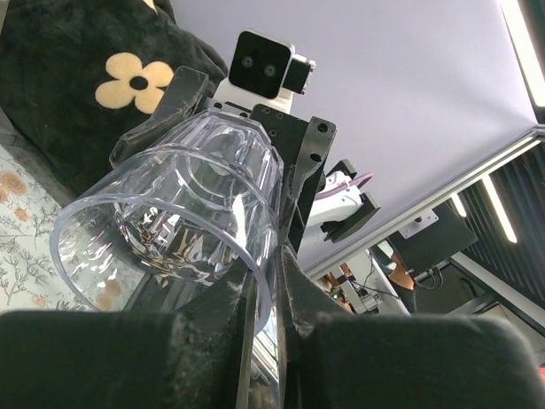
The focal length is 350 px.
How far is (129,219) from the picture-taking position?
6.18 inches

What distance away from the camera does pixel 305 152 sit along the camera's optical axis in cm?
21.8

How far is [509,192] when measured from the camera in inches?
146.11

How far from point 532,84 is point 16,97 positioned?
105.3 cm

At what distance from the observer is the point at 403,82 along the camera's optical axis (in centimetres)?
80.4

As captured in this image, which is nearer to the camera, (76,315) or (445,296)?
(76,315)

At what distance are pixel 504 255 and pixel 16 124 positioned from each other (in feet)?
16.881

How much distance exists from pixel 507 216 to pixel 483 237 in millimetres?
819

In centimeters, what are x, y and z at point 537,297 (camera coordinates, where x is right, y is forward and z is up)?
(316.4, 405.8, -111.1)

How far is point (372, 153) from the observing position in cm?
85.7

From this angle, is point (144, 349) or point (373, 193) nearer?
point (144, 349)

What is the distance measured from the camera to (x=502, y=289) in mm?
4510

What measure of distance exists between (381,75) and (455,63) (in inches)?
6.94

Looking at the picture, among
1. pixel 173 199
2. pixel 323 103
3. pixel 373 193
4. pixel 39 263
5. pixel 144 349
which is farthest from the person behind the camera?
pixel 373 193

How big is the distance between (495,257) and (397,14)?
482.9 centimetres

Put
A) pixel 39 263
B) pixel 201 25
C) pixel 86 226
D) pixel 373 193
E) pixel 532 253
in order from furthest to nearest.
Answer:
pixel 532 253 > pixel 373 193 > pixel 201 25 > pixel 39 263 > pixel 86 226

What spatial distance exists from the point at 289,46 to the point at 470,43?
73.7cm

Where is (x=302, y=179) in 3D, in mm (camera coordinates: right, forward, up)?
(16, 183, 13)

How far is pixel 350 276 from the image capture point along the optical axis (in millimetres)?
1068

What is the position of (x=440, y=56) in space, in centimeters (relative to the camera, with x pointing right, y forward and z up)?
(38.8, 79.2, 34.1)

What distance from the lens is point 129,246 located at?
159 millimetres

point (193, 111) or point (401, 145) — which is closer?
point (193, 111)

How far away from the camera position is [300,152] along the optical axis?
0.711 feet
